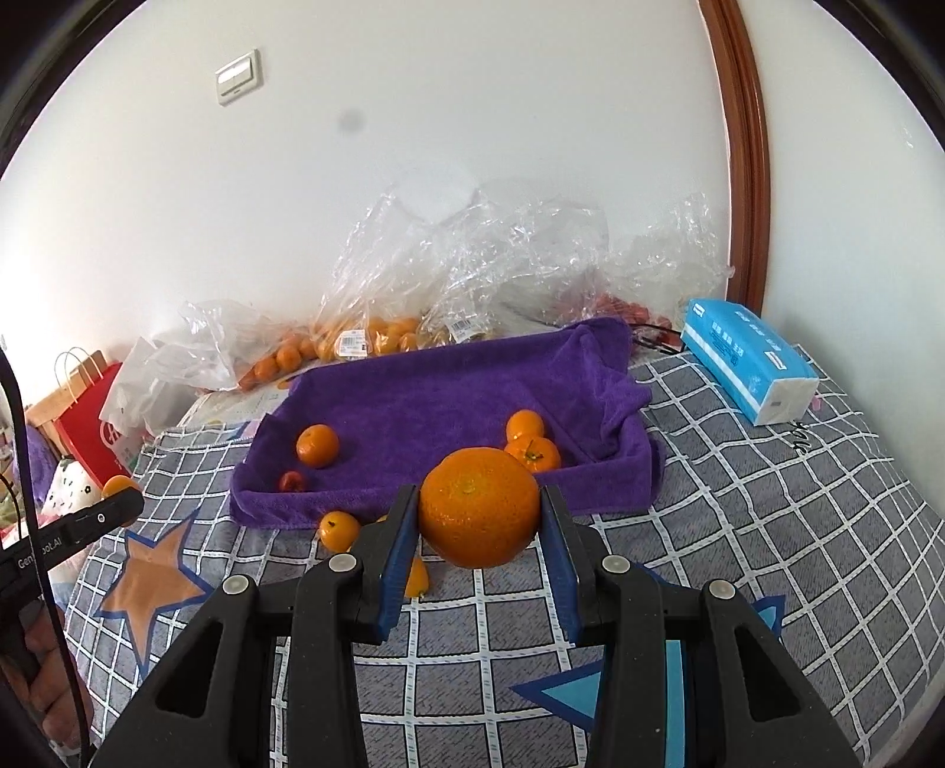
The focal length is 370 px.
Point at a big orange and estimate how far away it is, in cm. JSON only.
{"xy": [480, 507], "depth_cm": 10.2}
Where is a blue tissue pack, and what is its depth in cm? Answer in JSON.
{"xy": [756, 366], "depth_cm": 25.4}
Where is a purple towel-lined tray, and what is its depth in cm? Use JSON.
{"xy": [398, 412], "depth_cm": 36.9}
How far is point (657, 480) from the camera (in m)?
0.243
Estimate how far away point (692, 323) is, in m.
0.352
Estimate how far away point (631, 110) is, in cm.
37.5
